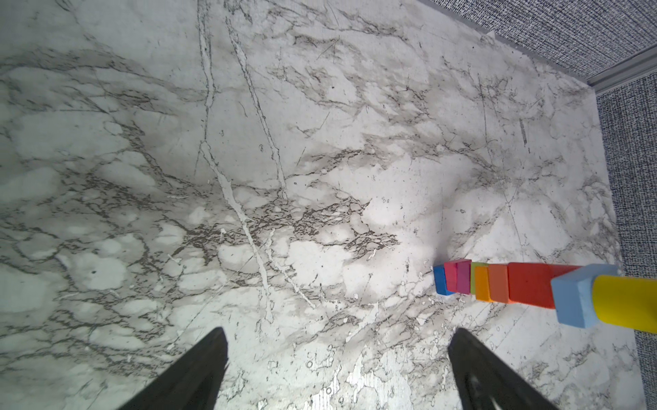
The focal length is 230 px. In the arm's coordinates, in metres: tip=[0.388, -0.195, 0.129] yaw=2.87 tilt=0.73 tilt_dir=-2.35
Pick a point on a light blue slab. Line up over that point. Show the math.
Light blue slab: at (576, 296)
Spot straight below the gripper: (280, 292)
Offset right in the picture ≈ 0.167 m
Offset up in the picture ≈ 0.005 m
Picture right, in the arm's axes = (cos(yaw), sin(yaw)) = (cos(2.87), sin(2.87)) = (-0.963, 0.268)
Picture up, in the arm's axes = (-sin(yaw), cos(yaw)) = (-0.268, -0.963)
Move = offset right · picture right + offset up · picture up = 0.167 · (-0.963, 0.268) + 0.005 · (-0.268, -0.963) = (-0.162, 0.040) m
New position = tip + move = (0.388, -0.195) + (-0.162, 0.040) = (0.226, -0.155) m
Length of the move = √((-0.162)² + 0.040²) = 0.167 m
Lined up to begin with (within 0.02 m)? 0.167 ≥ 0.02, so no
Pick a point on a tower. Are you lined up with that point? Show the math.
Tower: at (529, 285)
Spot straight below the gripper: (280, 292)
Offset right in the picture ≈ 0.166 m
Offset up in the picture ≈ 0.009 m
Picture right, in the arm's axes = (cos(yaw), sin(yaw)) = (cos(2.87), sin(2.87)) = (-0.963, 0.268)
Picture up, in the arm's axes = (-sin(yaw), cos(yaw)) = (-0.268, -0.963)
Move = offset right · picture right + offset up · picture up = 0.166 · (-0.963, 0.268) + 0.009 · (-0.268, -0.963) = (-0.162, 0.036) m
New position = tip + move = (0.388, -0.195) + (-0.162, 0.036) = (0.226, -0.159) m
Length of the move = √((-0.162)² + 0.036²) = 0.166 m
Lined up (within 0.02 m)? 0.166 ≥ 0.02, so no
